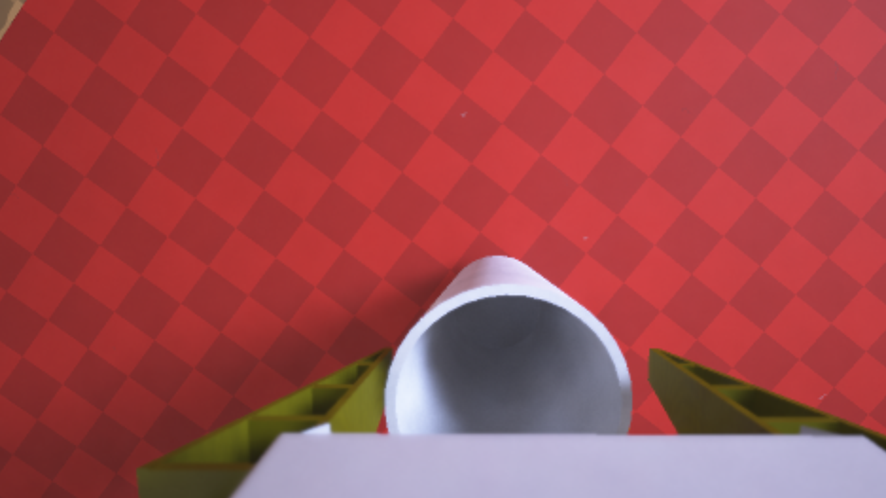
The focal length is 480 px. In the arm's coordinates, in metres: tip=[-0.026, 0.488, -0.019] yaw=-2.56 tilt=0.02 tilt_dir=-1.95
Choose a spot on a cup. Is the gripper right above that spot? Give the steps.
Cup: at (508, 362)
Where the gripper would land: (507, 297)
Gap right in the image ≈ 0.000 m
Gap up in the image ≈ -0.026 m
Image right, in the arm's axes = (cos(yaw), sin(yaw)) = (cos(-2.56), sin(-2.56)) = (-0.836, -0.549)
Image up, in the arm's axes = (-sin(yaw), cos(yaw)) = (0.549, -0.836)
Move = gap right × image right + gap up × image up = 0.000 × (-0.836, -0.549) + (-0.026) × (0.549, -0.836) = (-0.014, 0.022) m
New position = tip + move = (-0.026, 0.488) + (-0.014, 0.022) = (-0.040, 0.510) m
Distance to move = √((-0.014)² + 0.022²) = 0.026 m
Lined up (within 0.02 m)? 0.026 ≥ 0.02, so no
